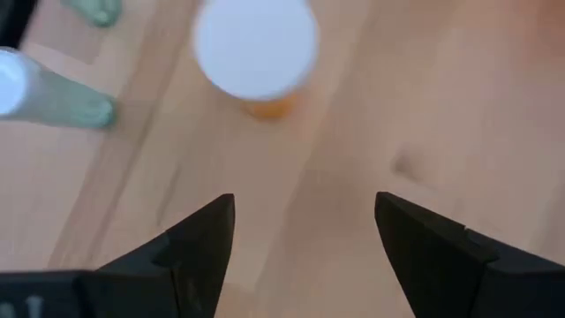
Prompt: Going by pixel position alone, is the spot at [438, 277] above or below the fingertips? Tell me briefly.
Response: The spot at [438, 277] appears below the fingertips in the image.

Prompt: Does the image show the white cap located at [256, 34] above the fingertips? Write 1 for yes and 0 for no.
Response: 1.

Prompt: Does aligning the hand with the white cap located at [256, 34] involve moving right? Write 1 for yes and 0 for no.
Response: 0

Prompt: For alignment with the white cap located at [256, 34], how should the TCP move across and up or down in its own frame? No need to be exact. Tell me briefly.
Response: You'd move 2 cm to the left and 6 cm up.

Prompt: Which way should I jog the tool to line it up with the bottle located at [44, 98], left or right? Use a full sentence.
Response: To reach the bottle located at [44, 98], the hand has to go left.

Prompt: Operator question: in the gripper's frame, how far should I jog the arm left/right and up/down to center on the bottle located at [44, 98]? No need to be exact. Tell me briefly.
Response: Shift 11 cm to the left and 4 cm up.

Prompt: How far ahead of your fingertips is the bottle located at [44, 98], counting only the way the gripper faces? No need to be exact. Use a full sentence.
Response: The forward offset of the bottle located at [44, 98] from the gripper's fingertips along the tool axis is 2 cm.

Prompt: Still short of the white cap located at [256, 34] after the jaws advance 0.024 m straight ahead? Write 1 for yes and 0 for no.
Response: 0

